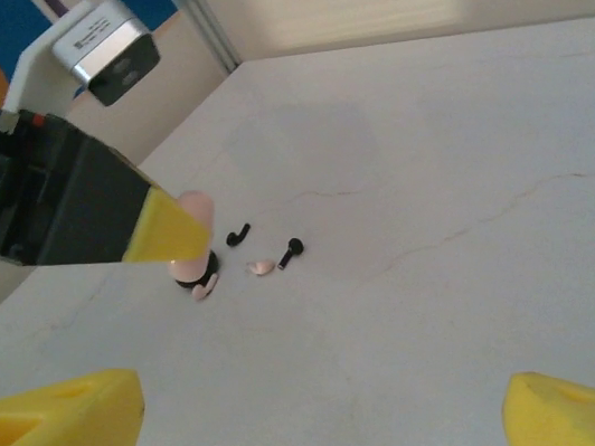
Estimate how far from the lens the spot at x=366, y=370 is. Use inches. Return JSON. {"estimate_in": 12}
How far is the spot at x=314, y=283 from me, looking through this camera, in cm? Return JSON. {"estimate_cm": 38}
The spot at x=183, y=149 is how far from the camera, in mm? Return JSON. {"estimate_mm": 721}
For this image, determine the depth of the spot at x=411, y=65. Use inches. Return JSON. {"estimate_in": 22}
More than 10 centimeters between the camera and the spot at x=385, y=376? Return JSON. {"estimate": true}
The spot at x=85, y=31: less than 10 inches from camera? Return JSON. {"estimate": true}
